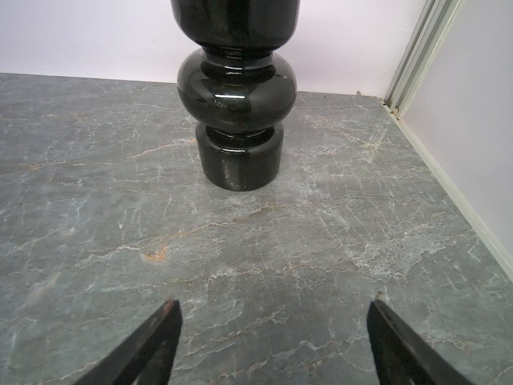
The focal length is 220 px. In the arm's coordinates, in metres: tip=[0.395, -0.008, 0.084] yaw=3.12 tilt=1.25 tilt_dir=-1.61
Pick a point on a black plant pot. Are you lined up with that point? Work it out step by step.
Black plant pot: pixel (217, 88)
Going straight down, the gripper lands at: (267, 353)
Error right in the image ≈ -0.045 m
Error up in the image ≈ 0.133 m
Image right, in the arm's axes = (cos(yaw), sin(yaw)) = (cos(3.12), sin(3.12)) = (-1.000, 0.022)
Image up, in the arm's axes = (-sin(yaw), cos(yaw)) = (-0.022, -1.000)
Move = error right × image right + error up × image up = -0.045 × (-1.000, 0.022) + 0.133 × (-0.022, -1.000) = (0.042, -0.134) m
New position = tip + move = (0.395, -0.008) + (0.042, -0.134) = (0.437, -0.142) m
Length of the move = √(0.042² + (-0.134)²) = 0.140 m
Lined up (within 0.02 m)? 0.140 ≥ 0.02, so no
